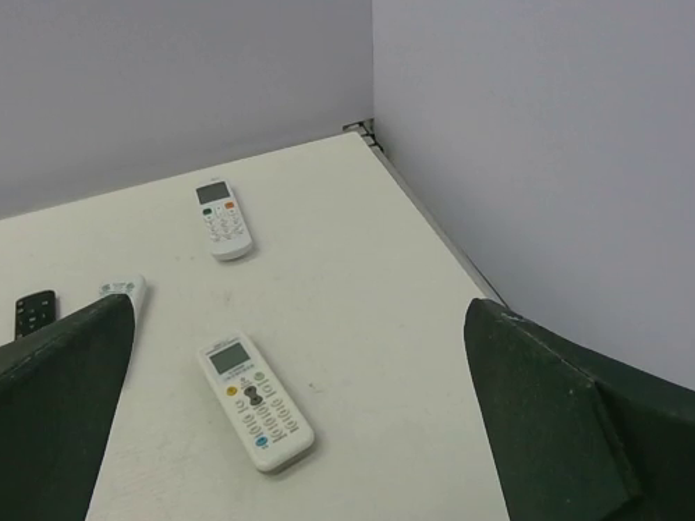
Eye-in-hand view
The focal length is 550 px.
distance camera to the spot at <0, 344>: 0.508 meters.
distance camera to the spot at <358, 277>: 0.555 meters.
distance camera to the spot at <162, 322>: 0.520 meters.
